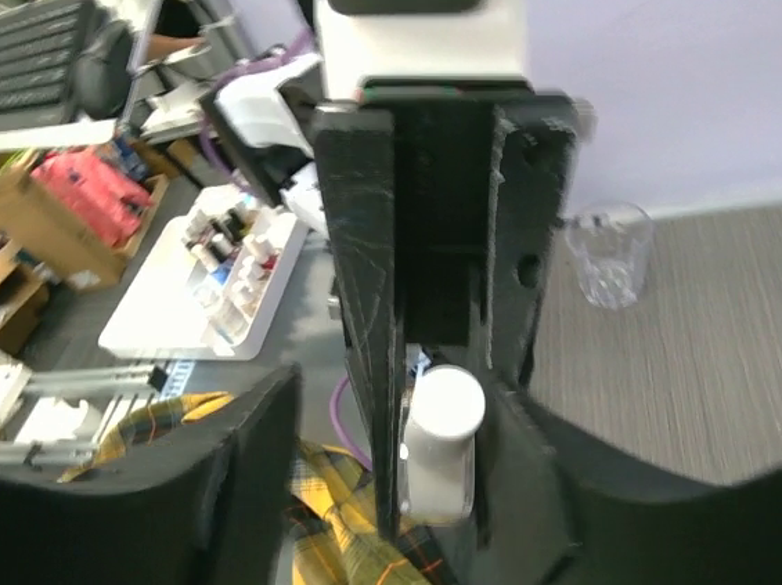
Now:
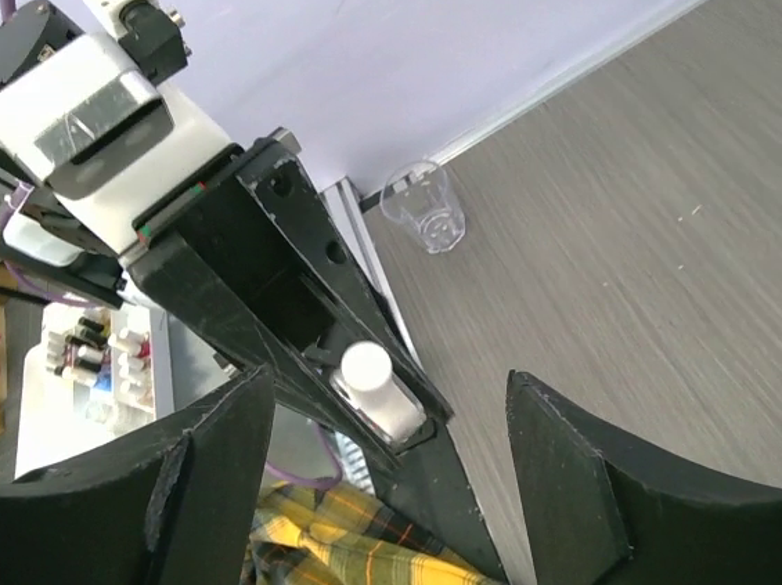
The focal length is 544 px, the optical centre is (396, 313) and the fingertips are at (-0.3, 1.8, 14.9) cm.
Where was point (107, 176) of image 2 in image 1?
[383, 10]
